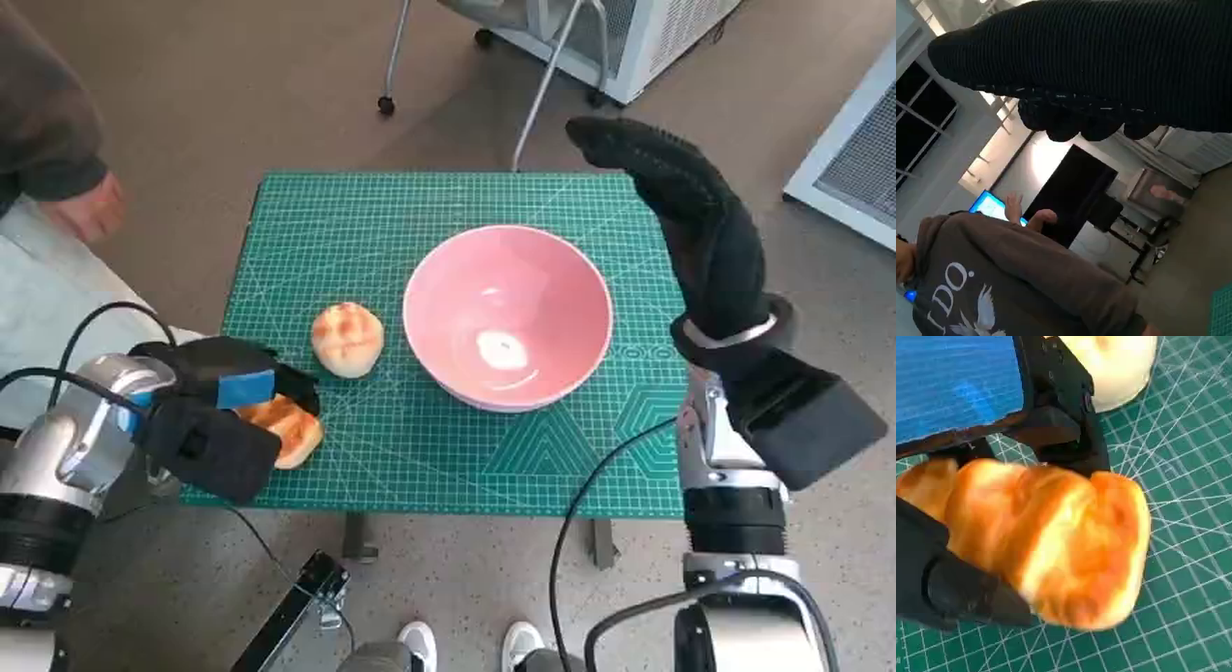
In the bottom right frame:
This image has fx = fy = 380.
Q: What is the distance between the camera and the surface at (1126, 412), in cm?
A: 20.4
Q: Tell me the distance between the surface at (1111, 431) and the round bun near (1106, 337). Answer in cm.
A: 4.5
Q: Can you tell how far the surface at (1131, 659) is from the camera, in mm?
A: 151
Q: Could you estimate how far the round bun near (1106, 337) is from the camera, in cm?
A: 17.6
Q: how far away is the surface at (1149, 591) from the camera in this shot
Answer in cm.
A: 16.2
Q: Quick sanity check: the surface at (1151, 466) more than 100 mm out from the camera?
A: yes
